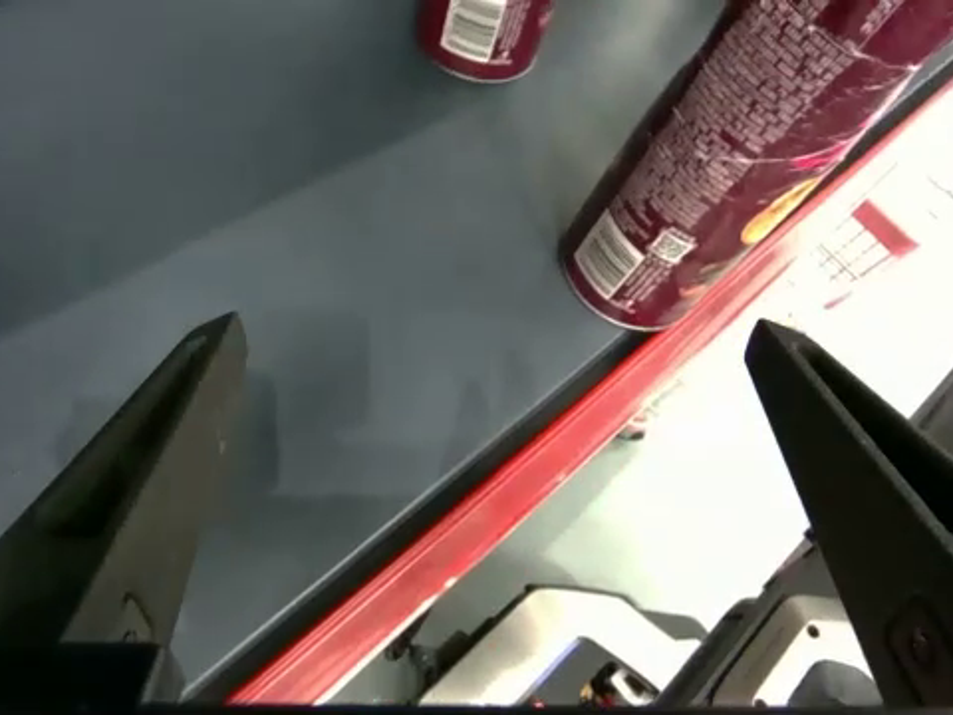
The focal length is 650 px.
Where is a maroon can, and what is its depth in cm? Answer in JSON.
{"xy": [803, 66], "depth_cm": 17.7}
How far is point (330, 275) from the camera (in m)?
0.266
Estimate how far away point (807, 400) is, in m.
0.108
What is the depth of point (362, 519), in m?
0.226
